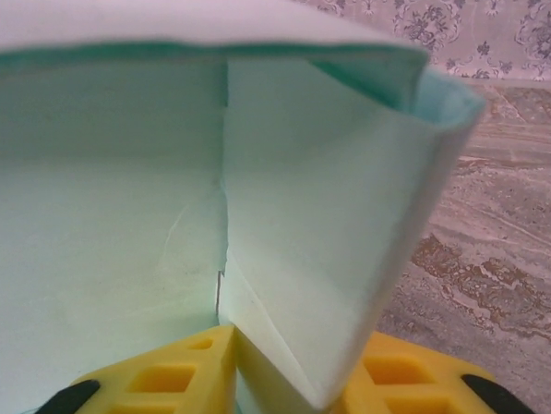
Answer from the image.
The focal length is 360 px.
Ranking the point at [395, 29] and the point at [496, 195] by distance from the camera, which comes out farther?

the point at [395, 29]

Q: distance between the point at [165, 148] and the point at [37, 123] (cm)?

2.6 cm

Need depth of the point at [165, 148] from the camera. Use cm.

8.4 cm

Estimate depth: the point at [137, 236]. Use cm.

9.2 cm

